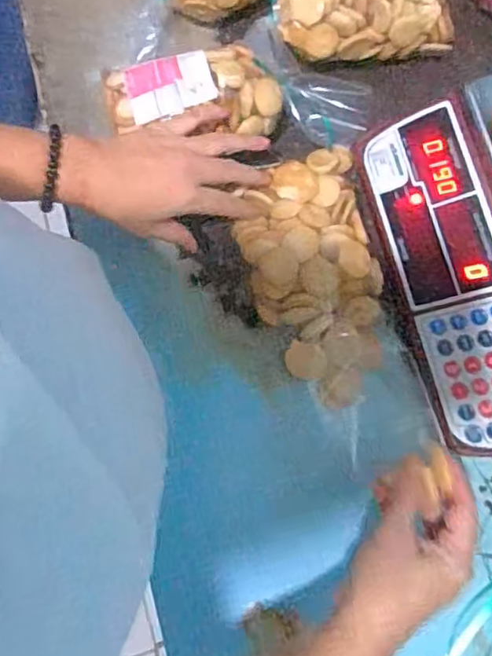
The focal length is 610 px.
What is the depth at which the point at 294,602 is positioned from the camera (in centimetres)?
56.7

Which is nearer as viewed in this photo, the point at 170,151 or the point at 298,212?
the point at 170,151

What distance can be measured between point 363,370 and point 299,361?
0.06 metres

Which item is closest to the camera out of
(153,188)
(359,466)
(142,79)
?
(153,188)

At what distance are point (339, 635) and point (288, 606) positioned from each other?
14.1cm

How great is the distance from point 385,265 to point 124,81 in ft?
0.93

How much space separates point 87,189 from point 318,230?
20.1cm

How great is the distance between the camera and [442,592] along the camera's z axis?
437 mm

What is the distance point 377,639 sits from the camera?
16.92 inches

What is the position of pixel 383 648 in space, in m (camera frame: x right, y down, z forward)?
(0.086, 0.191, 0.429)

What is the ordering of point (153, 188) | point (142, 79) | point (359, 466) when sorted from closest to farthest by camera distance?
point (153, 188), point (142, 79), point (359, 466)

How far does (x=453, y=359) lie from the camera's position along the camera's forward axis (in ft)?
1.71

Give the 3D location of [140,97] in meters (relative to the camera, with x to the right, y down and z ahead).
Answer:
(-0.091, -0.200, 0.495)

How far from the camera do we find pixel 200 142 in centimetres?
46.8

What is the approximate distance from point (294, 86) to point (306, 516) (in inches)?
14.96

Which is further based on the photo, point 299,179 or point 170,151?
point 299,179

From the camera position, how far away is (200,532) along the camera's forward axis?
1.929 feet

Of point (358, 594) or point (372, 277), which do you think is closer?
point (358, 594)

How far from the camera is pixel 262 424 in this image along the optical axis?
581mm

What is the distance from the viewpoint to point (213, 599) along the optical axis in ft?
1.90

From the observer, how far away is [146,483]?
1.394 ft

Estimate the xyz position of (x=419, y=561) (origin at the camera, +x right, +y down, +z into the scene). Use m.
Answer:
(0.117, 0.149, 0.450)

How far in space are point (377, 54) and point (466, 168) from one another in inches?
5.64
